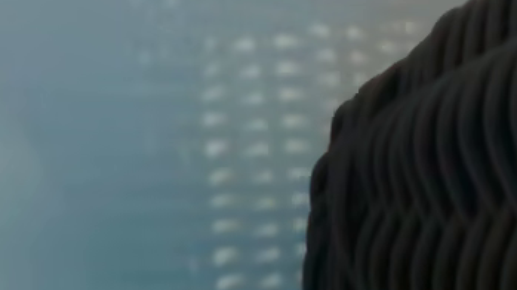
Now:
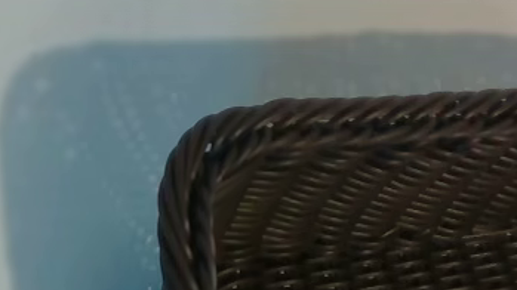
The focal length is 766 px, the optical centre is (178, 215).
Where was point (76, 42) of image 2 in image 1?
out of view
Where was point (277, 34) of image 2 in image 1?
out of view
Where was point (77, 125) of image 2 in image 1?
out of view
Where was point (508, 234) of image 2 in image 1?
out of view
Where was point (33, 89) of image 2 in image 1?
out of view
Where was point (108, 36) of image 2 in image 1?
out of view
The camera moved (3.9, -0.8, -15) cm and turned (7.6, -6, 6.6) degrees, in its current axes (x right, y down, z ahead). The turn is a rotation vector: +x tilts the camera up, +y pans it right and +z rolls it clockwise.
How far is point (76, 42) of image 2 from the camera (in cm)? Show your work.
Same point in image 1: out of view, so can't triangulate
Depth ≈ 34.7 cm
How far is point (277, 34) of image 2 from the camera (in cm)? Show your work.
Same point in image 1: out of view, so can't triangulate
Depth ≈ 38.9 cm
